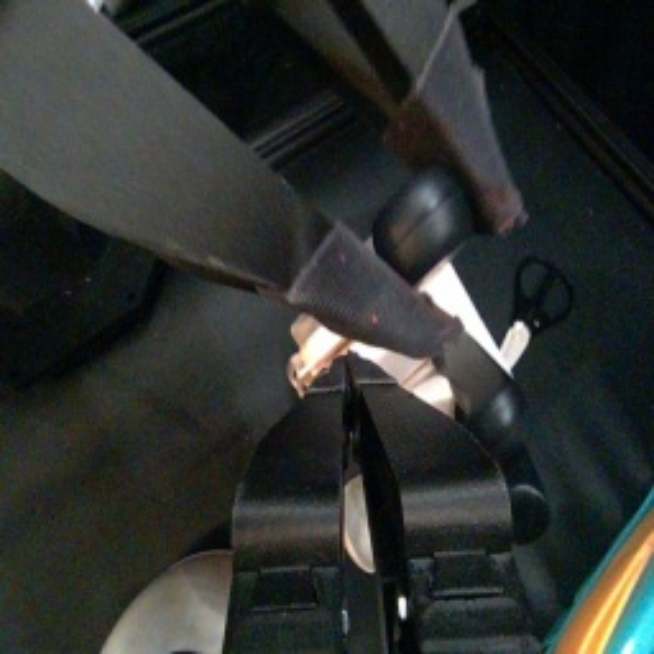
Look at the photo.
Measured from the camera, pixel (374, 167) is 14.0 inches away.
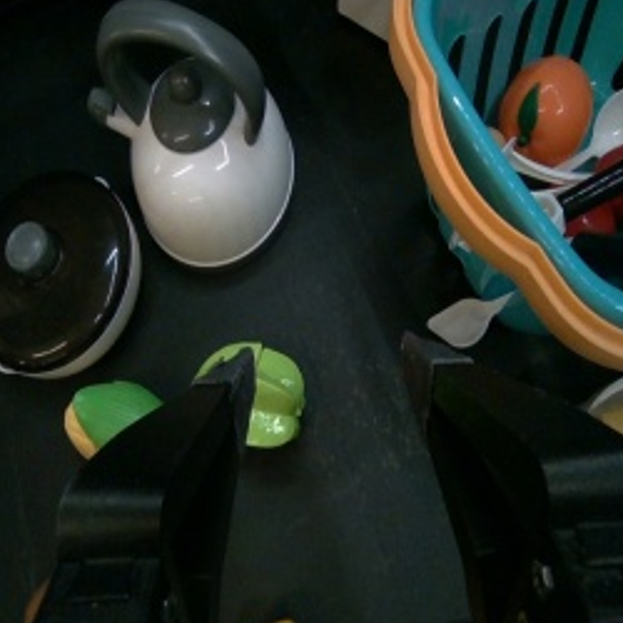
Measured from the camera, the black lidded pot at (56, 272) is 10.2 inches away.
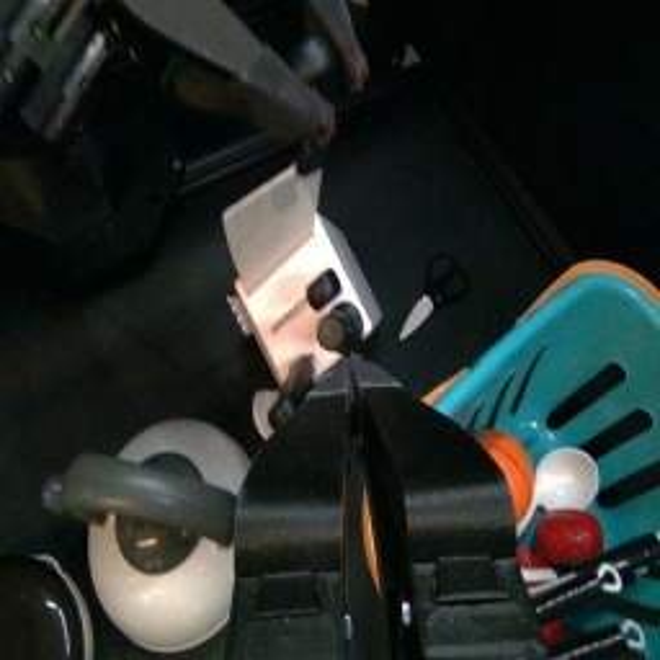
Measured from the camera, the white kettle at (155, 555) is 9.6 inches away.
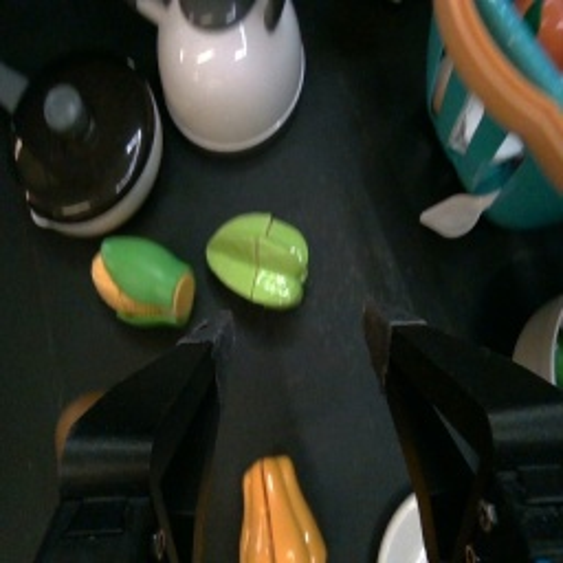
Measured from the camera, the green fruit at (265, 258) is 9.3 inches away.
